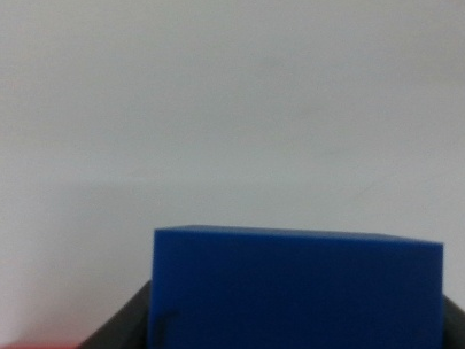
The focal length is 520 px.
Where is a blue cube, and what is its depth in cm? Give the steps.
Pixel: (293, 308)
Edge pixels: (150, 307), (441, 307)
Apparent span = 441 − 150 = 291 px
Real span ≈ 5.5 cm
Distance = focal length × real span ÷ apparent span = 520 × 5.5 ÷ 291 = 9.8 cm
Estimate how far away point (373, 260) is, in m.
0.096
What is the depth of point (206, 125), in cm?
32.7
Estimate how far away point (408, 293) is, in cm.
9.6
